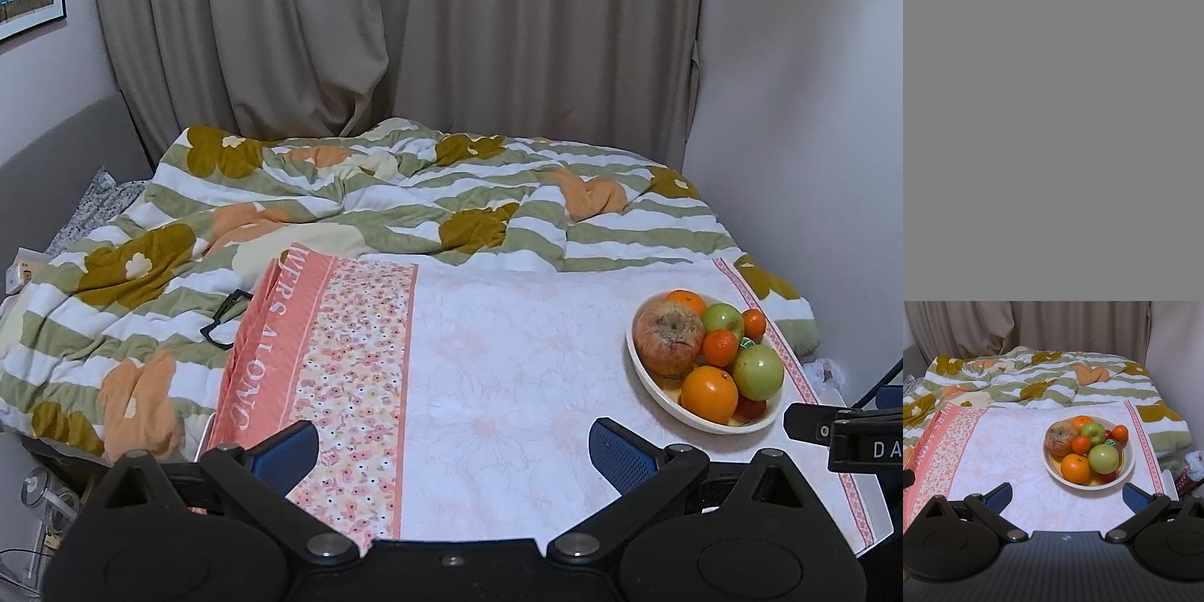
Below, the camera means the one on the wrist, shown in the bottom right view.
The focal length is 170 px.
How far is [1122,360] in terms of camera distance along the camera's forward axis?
109.1cm

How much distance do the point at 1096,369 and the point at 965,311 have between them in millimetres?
1197

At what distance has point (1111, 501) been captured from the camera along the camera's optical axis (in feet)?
1.03

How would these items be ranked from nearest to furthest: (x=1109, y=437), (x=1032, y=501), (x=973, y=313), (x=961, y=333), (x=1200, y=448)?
(x=1032, y=501) → (x=1109, y=437) → (x=1200, y=448) → (x=973, y=313) → (x=961, y=333)

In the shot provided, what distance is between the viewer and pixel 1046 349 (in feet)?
4.52

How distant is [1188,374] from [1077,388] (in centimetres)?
66.5

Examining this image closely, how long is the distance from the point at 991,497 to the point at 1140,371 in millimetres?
1244

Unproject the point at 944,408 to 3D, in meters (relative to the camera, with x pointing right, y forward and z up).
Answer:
(-0.401, 0.527, 0.148)

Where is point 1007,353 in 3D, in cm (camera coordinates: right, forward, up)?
(-42.6, 131.5, 86.1)

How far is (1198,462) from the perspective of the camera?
623 millimetres

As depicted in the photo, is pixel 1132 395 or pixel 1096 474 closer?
pixel 1096 474

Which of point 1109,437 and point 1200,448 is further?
point 1200,448

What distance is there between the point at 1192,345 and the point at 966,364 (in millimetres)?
1432

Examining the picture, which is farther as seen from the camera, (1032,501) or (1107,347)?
(1107,347)

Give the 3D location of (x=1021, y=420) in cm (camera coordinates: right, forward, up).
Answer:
(-9.2, 47.5, 8.6)

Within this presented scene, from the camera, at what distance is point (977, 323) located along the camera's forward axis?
1041 mm

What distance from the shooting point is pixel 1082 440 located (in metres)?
0.31

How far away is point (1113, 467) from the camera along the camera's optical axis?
291 mm

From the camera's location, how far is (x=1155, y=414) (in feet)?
1.94

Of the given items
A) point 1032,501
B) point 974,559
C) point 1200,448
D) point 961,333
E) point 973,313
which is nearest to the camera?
point 974,559

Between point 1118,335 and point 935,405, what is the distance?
1.54m

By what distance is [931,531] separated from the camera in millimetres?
51

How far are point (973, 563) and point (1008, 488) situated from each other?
86 millimetres
